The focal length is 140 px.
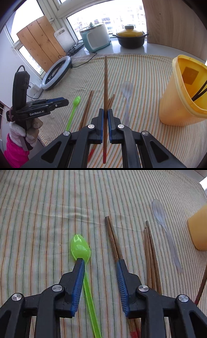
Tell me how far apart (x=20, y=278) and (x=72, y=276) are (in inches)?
3.31

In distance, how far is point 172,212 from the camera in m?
0.275

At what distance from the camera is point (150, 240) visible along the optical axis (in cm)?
22.0

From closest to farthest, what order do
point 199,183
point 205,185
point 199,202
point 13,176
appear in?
point 13,176, point 199,202, point 199,183, point 205,185

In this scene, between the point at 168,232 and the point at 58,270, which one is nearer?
the point at 58,270

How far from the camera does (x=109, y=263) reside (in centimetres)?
18.4

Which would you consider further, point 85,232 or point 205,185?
point 205,185

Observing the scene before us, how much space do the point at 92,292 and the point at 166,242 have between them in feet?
0.549

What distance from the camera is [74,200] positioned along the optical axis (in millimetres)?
189

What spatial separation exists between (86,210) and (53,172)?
0.093m

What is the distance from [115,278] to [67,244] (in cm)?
7.8

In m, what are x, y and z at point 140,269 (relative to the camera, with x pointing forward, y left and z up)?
(0.201, -0.056, -0.025)

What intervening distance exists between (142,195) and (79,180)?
13.0 centimetres

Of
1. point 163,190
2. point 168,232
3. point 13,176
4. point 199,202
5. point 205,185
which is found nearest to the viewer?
point 13,176

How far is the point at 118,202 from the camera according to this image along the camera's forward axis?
21.9 cm

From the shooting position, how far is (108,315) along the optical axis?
16.5 cm

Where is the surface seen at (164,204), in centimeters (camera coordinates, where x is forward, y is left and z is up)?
(27.2, -14.1, 10.9)

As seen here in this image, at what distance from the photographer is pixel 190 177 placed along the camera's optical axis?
0.401 metres

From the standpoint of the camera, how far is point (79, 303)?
15.5cm

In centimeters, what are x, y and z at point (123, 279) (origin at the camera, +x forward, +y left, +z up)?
(9.6, -1.4, -1.8)

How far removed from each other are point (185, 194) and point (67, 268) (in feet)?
1.308

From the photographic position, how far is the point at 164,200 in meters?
0.276

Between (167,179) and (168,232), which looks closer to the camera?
(168,232)
